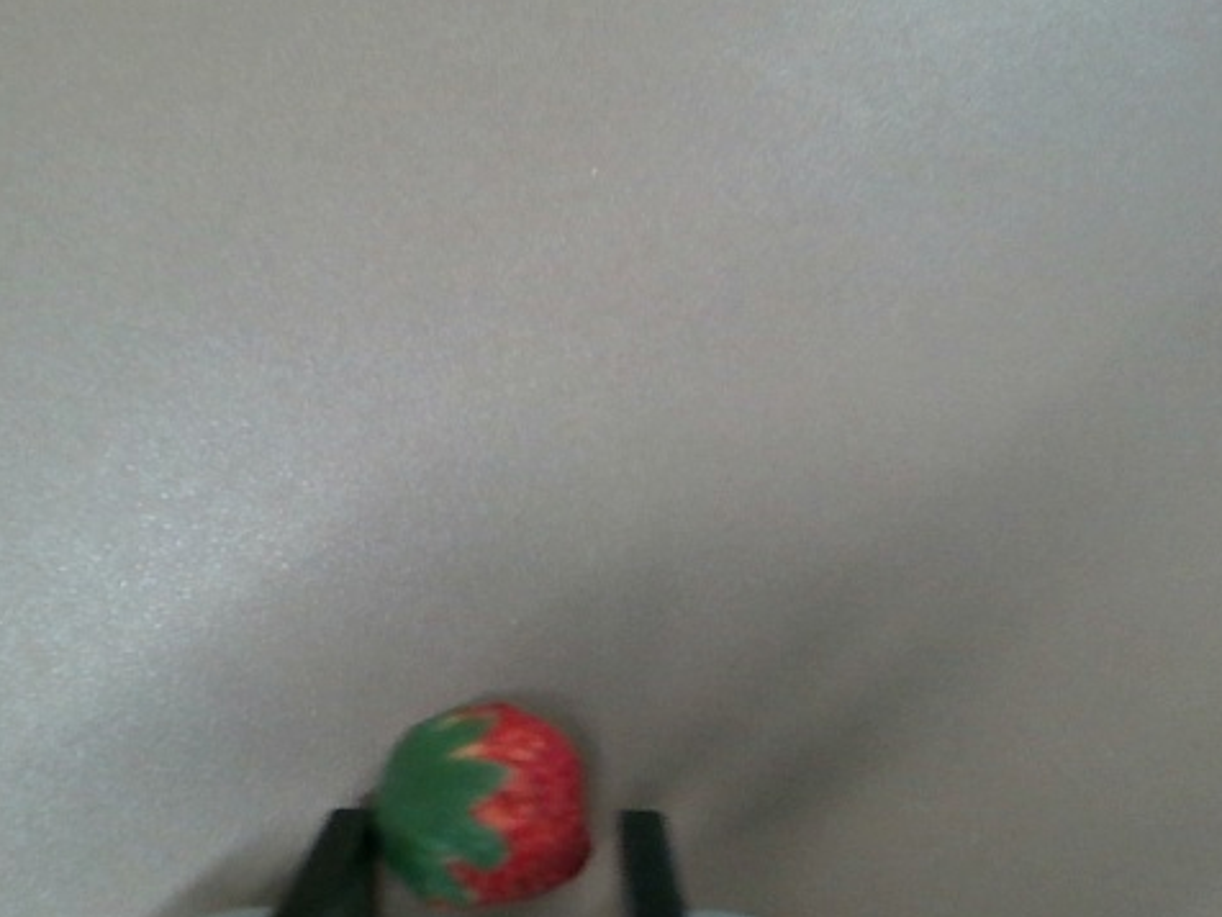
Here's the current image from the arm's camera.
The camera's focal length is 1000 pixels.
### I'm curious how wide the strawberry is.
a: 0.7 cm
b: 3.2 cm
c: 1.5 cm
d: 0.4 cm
b

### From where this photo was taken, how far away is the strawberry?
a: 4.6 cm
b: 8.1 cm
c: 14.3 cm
c

